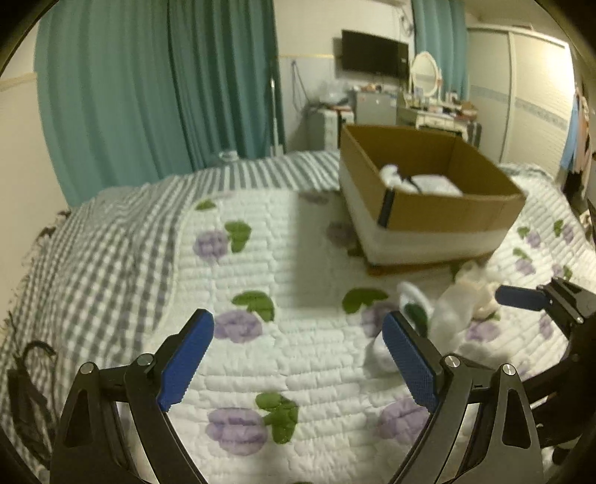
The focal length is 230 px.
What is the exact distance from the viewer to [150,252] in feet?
0.73

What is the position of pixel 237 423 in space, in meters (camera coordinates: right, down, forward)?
(-0.040, 0.119, 0.120)

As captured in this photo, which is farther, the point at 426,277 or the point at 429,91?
the point at 429,91

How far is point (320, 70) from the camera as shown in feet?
4.81

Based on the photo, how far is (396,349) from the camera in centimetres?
8.9

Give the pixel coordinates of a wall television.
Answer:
(374,54)

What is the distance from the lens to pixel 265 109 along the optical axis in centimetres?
166.9

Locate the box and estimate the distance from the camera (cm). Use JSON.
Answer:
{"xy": [439, 212], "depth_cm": 16.2}

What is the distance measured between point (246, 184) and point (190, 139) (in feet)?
5.58

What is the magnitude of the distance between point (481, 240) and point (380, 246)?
132 millimetres

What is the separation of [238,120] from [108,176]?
4.287ft

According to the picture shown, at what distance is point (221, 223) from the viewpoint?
0.25m

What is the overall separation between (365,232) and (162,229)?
0.23 meters

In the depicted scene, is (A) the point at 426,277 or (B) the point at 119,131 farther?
(B) the point at 119,131

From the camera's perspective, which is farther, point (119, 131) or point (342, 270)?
point (119, 131)

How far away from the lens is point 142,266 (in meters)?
0.21

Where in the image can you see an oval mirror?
[424,70]

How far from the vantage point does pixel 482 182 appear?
23.2 cm

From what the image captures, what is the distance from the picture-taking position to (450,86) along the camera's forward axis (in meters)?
1.52

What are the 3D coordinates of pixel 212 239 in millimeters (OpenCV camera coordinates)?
(-92, -11, 243)

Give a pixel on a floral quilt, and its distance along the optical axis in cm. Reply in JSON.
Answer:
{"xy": [298, 372], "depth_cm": 15.1}

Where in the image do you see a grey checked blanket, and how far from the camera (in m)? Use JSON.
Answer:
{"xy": [112, 242], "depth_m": 0.219}
